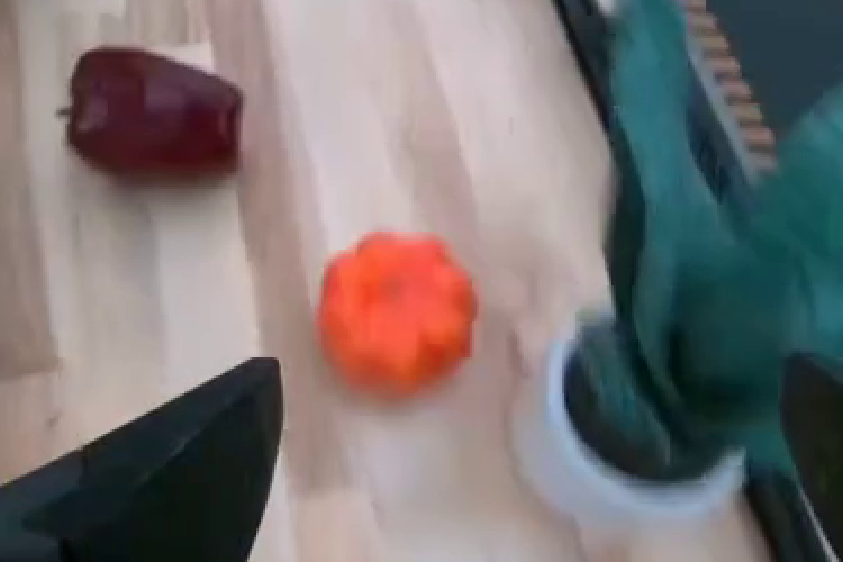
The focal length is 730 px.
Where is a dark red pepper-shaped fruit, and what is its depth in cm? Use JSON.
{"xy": [151, 131], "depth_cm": 35.3}
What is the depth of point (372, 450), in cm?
36.1
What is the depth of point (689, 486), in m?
0.30
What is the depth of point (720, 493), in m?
0.31
